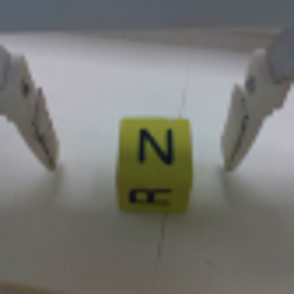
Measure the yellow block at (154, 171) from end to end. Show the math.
True size: about 4.4 cm
Edges: (154, 120), (154, 211)
Size in the image = 211 - 120 = 91 px
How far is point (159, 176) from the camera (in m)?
0.160
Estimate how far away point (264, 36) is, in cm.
27.1
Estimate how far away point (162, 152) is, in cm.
16.3
